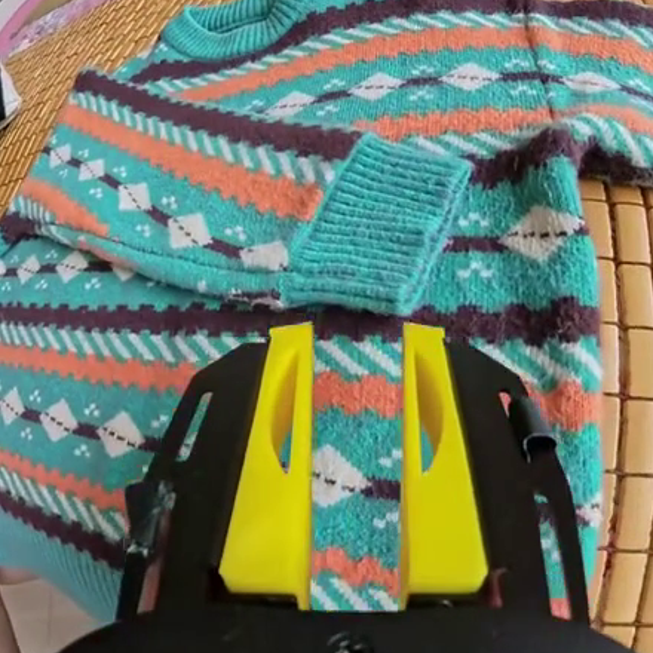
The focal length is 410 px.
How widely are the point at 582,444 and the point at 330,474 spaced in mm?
116

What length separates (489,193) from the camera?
214 millimetres

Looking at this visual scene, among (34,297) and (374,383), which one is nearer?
(374,383)

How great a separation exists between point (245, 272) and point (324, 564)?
6.34 inches

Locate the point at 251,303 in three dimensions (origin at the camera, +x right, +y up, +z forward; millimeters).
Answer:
(-43, 13, 234)

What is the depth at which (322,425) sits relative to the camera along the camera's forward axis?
19.8 centimetres

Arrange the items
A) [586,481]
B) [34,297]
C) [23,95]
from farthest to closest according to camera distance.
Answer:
1. [23,95]
2. [34,297]
3. [586,481]

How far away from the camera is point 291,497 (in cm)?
7.2

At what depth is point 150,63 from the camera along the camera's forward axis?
37.9 cm

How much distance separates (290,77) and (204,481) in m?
0.329

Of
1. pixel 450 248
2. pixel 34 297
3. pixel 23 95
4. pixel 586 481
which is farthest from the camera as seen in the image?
pixel 23 95

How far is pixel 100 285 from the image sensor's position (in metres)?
0.280

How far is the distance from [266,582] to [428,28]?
0.361 meters

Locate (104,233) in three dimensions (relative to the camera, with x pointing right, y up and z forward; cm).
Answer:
(-16.9, 7.0, 28.7)

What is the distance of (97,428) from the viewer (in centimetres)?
24.0

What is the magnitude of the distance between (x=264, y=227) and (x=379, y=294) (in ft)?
0.291

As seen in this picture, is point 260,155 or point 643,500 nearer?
point 643,500

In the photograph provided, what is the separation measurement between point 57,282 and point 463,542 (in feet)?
1.136

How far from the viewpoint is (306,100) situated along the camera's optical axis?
0.290 m

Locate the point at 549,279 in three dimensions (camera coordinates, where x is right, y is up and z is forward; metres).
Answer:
(0.108, 0.023, 0.182)

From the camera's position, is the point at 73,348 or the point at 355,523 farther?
the point at 73,348

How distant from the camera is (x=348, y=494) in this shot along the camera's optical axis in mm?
184

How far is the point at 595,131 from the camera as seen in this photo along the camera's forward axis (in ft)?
0.639
